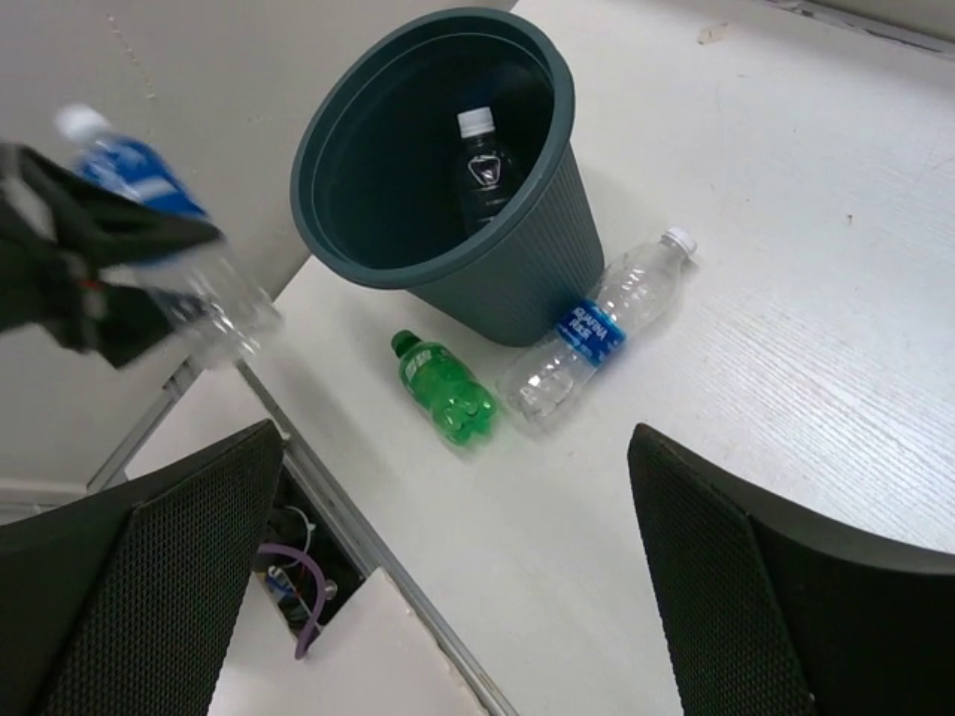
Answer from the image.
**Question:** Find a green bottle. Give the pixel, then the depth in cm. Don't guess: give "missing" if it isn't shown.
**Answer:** (443, 391), 57.3 centimeters

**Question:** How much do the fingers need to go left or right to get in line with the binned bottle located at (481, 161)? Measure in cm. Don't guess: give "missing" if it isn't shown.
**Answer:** right by 0.7 centimeters

